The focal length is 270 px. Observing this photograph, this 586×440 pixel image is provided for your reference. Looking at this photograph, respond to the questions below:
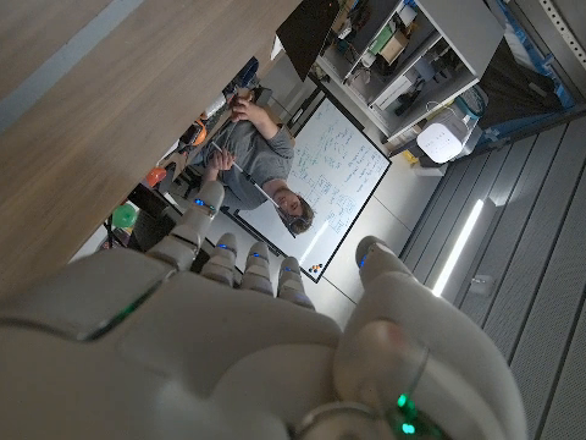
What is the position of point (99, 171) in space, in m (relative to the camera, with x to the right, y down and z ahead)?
(-0.223, -0.052, 0.336)

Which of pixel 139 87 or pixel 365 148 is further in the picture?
pixel 365 148

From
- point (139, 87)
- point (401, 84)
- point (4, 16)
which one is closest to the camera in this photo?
point (4, 16)

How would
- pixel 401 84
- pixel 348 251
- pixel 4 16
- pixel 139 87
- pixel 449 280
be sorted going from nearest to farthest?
1. pixel 4 16
2. pixel 139 87
3. pixel 449 280
4. pixel 401 84
5. pixel 348 251

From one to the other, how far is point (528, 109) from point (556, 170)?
51.7 cm

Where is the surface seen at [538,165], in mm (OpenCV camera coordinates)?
(1709, -349, 1748)

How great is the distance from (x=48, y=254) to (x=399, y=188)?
2.61 meters

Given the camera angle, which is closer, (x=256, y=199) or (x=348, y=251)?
(x=256, y=199)

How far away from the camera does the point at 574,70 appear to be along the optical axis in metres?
1.64

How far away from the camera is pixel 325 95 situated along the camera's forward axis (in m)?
2.13

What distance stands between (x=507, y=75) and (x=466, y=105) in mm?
291

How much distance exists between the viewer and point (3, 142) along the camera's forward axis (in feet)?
0.69

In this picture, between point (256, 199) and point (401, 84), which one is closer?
point (256, 199)

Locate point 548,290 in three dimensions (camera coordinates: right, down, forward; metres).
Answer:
(1.294, 0.327, 1.257)

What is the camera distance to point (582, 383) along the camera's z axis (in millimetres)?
960

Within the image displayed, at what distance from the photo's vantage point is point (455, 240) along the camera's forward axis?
6.657 ft

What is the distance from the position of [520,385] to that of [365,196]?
4.741 ft

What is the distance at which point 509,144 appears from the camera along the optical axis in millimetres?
2120

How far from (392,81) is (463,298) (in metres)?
1.54

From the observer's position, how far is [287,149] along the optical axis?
5.020 ft

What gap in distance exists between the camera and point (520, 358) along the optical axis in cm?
118.6

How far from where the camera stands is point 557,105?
1.78 m

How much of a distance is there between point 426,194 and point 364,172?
0.90 m
